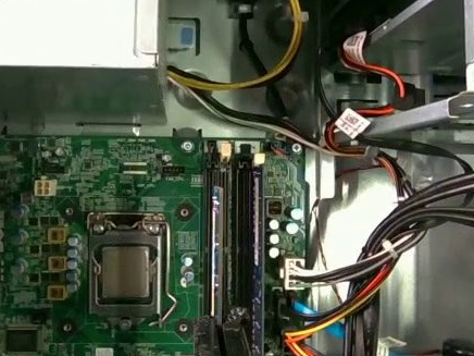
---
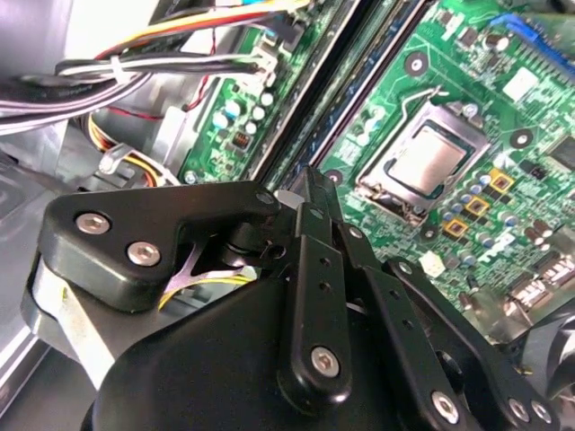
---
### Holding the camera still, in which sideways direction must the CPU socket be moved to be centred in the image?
Left

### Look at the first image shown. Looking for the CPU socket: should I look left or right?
Left

